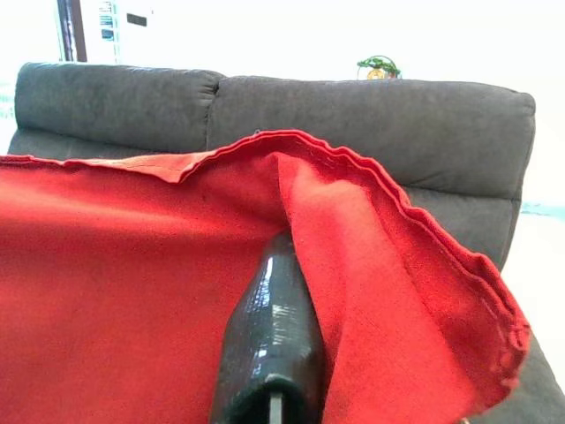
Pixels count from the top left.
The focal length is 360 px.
Q1. Looking at this photo, what's the depth of the point at (172, 100)?
A. 21 cm
B. 43 cm
C. 87 cm
A1. C. 87 cm

Q2. Nearer to camera: the point at (18, 180), or the point at (482, 322)?
A. the point at (482, 322)
B. the point at (18, 180)
A2. A. the point at (482, 322)

Q3. Between the point at (132, 216) and the point at (235, 79), what's closest to the camera?
A. the point at (132, 216)
B. the point at (235, 79)
A3. A. the point at (132, 216)

Q4. Which is further into the scene, the point at (477, 291) or the point at (451, 120)?
A. the point at (451, 120)
B. the point at (477, 291)
A4. A. the point at (451, 120)

Q5. Between the point at (482, 322) and the point at (235, 79), what's the distance?
A. 87 cm
B. 21 cm
C. 42 cm
A5. A. 87 cm

Q6. From the point at (18, 180), how far is the point at (477, 291)?
A. 60 cm
B. 28 cm
C. 13 cm
A6. C. 13 cm

